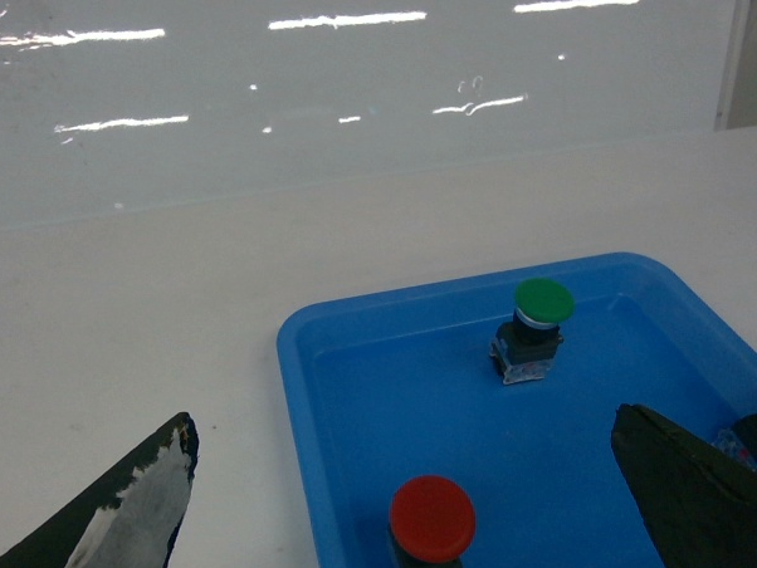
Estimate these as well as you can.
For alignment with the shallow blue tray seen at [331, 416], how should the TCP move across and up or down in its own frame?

Left: 0.032m, down: 0.161m.

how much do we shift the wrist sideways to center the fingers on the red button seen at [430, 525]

Right: 0.018m.

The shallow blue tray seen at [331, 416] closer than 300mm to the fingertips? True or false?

True.

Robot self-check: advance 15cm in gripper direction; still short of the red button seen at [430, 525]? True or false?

False.

